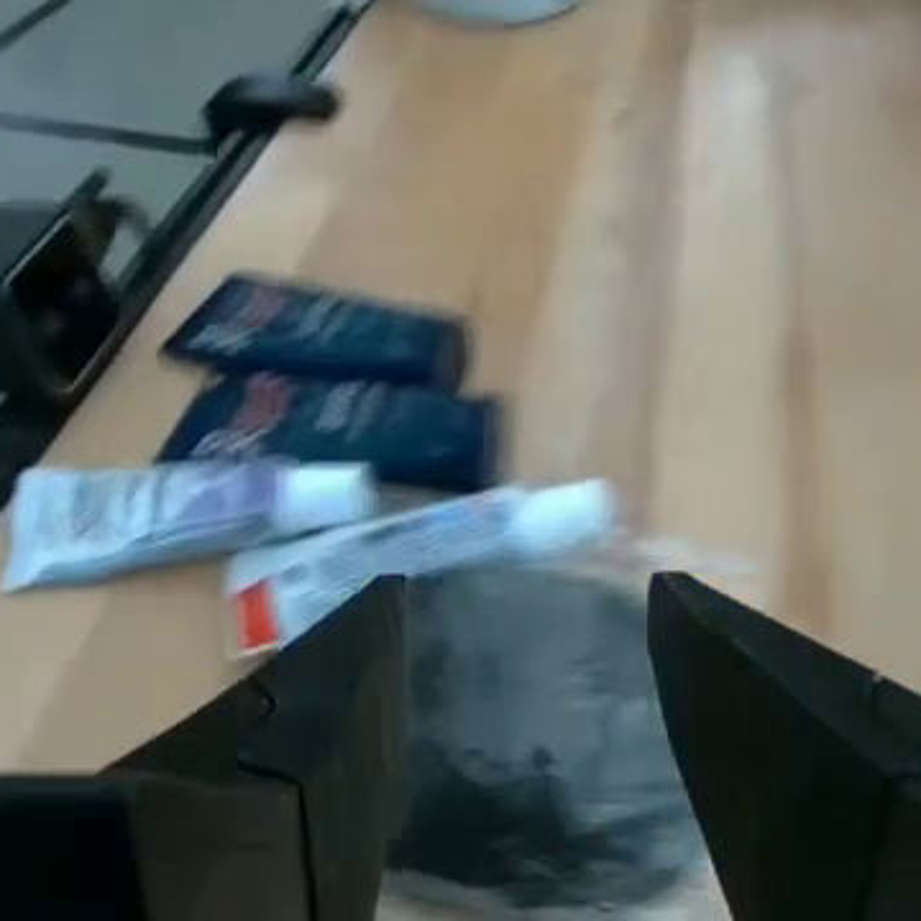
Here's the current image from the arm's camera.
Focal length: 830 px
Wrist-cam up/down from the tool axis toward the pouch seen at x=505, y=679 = down
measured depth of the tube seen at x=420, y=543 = 0.21 m
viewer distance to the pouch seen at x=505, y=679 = 0.20 m
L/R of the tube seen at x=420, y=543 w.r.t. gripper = left
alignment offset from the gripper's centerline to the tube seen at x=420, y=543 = 0.02 m left, then 0.04 m down
